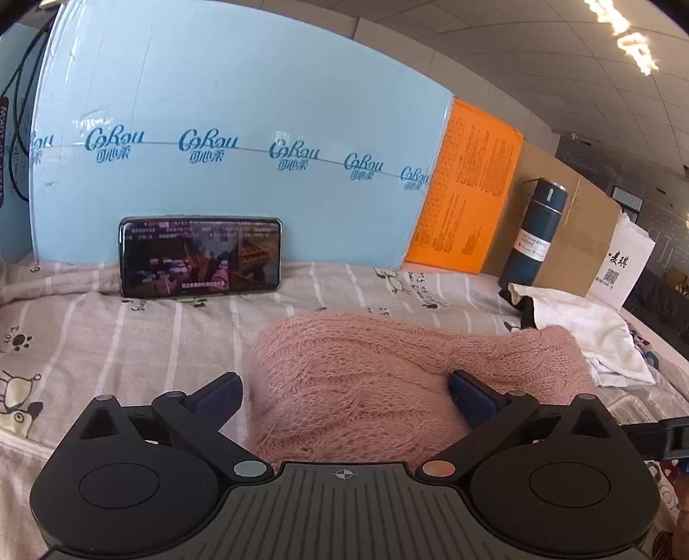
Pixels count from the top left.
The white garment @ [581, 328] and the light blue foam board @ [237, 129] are 53 cm apart.
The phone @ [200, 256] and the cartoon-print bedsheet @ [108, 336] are 12 cm apart.
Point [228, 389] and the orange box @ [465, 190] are 51 cm apart.
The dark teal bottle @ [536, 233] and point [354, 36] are 411 cm apart.
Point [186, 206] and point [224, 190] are 4 cm apart.
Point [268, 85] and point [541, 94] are 517 cm apart.
